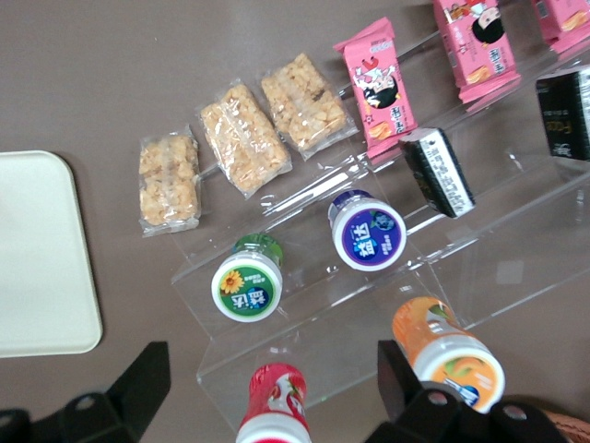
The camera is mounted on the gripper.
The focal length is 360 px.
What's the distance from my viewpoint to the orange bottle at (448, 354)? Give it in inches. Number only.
8.8
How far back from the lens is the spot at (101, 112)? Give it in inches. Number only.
16.4
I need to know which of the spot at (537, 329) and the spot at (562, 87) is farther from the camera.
spot at (537, 329)
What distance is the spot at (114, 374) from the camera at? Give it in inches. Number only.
19.3
